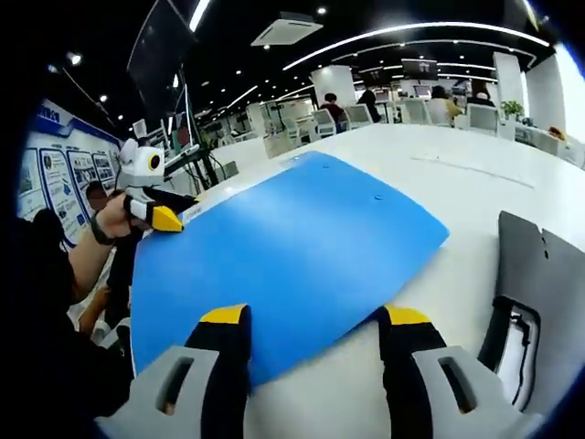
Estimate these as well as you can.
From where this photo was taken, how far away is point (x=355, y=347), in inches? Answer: I'd say 4.3 in.
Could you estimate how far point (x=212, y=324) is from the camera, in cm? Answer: Estimated at 8.2 cm.
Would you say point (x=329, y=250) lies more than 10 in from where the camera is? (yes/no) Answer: no
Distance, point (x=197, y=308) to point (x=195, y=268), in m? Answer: The distance is about 0.055 m.
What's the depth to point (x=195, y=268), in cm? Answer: 16.6 cm from the camera.
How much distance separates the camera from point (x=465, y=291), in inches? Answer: Estimated at 4.5 in.
